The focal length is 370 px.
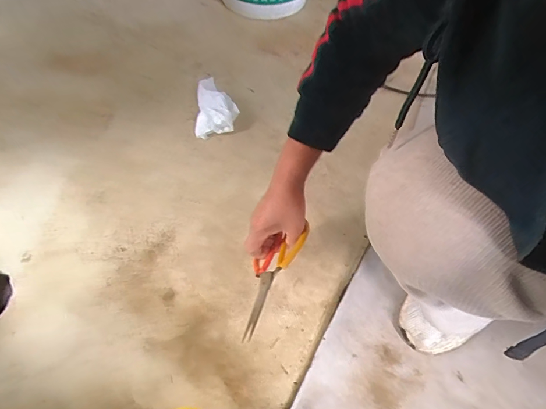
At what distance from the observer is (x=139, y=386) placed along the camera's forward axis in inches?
20.84

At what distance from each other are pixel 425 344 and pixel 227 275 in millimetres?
327

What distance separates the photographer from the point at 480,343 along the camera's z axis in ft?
1.86

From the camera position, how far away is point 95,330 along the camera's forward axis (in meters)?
0.57

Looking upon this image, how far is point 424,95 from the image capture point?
2.799 ft

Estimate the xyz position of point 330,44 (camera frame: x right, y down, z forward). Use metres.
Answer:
(0.070, -0.197, 0.449)

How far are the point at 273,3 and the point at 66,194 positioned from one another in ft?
2.38

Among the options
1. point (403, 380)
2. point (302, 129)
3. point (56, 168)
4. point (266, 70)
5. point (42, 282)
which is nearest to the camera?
point (302, 129)

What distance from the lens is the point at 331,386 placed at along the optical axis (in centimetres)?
53.1

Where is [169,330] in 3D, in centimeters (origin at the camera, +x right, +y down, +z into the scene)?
(-16.3, 19.9, 57.7)

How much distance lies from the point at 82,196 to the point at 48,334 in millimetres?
266

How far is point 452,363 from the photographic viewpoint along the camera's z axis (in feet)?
1.81

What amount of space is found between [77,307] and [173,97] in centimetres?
50.7

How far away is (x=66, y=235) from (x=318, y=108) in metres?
0.51

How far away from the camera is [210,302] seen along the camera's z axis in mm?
602

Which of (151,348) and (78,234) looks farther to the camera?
(78,234)

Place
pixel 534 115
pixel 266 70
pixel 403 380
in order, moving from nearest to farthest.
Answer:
pixel 534 115 → pixel 403 380 → pixel 266 70

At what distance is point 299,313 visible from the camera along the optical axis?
59.6cm

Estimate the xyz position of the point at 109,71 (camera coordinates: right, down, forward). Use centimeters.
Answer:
(-38.5, -31.4, 86.1)

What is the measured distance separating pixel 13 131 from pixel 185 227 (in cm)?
45.1

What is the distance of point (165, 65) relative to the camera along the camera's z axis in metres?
0.91

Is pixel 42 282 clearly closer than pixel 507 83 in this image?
No

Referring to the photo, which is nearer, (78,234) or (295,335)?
(295,335)
